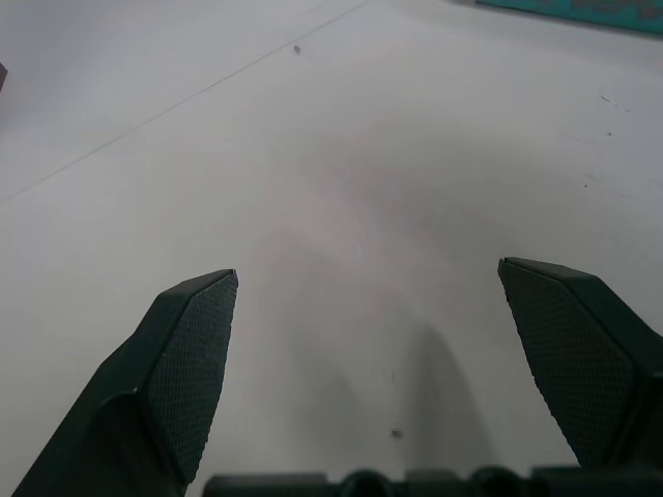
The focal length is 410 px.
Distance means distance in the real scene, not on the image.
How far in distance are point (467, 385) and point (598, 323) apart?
56 mm

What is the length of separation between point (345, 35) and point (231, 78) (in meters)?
0.073

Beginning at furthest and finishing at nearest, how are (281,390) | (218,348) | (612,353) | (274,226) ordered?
1. (274,226)
2. (281,390)
3. (218,348)
4. (612,353)

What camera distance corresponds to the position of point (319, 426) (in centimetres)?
11.4

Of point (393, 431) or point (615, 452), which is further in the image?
point (393, 431)

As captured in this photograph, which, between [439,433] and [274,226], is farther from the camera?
[274,226]

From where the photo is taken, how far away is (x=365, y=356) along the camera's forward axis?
0.125 meters

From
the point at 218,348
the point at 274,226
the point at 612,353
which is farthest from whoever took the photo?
the point at 274,226

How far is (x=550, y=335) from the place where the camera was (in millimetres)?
80

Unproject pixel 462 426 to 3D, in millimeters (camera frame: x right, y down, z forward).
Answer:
(35, 48, 109)

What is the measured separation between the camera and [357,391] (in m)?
0.119

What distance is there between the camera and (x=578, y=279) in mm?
77

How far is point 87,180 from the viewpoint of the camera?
0.662ft

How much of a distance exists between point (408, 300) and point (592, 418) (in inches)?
2.77

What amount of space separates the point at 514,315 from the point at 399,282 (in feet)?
0.153

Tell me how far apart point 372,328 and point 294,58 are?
18.0 cm

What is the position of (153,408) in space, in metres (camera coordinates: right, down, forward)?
(-0.027, 0.024, 0.061)

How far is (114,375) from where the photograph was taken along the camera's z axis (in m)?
0.061

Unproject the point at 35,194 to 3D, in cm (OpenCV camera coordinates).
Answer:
(-14.9, -2.8, 20.2)

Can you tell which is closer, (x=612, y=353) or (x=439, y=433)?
(x=612, y=353)

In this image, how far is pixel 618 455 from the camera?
63 millimetres

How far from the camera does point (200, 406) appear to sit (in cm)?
7.7
